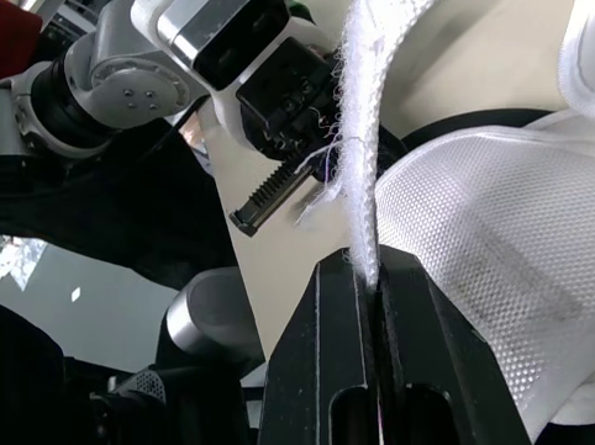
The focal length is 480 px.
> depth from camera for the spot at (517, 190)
Roughly 15 centimetres.
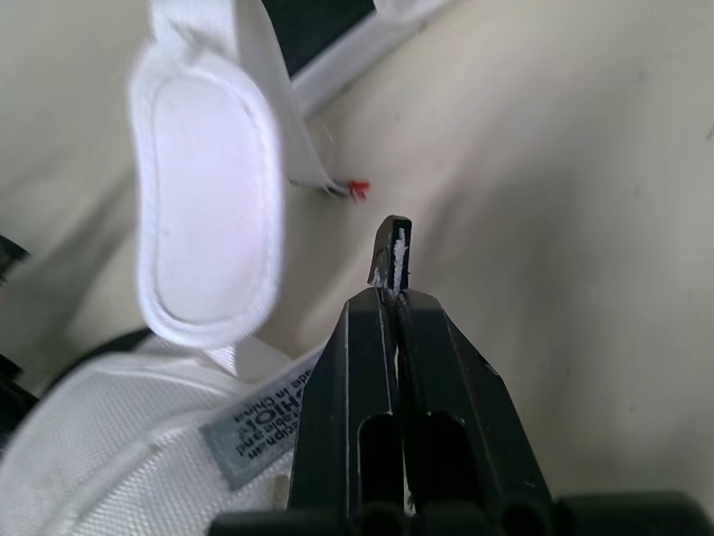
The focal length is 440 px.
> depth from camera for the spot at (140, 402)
Roughly 12 centimetres.
